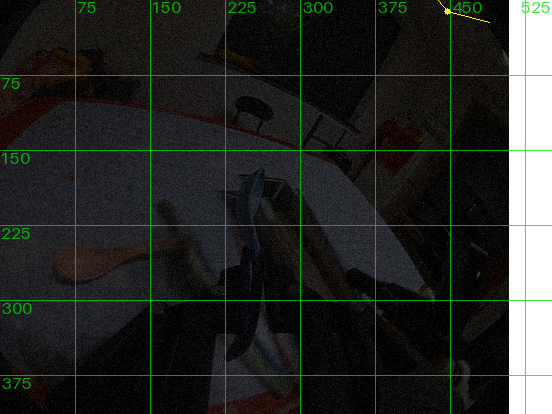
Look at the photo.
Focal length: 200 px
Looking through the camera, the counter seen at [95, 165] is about 22.4 cm away.
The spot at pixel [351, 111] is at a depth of 160.8 cm.
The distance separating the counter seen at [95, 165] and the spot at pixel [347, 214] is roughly 55.6 cm.
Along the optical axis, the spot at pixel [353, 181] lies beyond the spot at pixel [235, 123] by 84.8 cm.
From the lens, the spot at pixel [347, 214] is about 47.4 cm away.
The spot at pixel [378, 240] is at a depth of 44.6 cm.
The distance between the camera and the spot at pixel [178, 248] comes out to 19.0 cm.
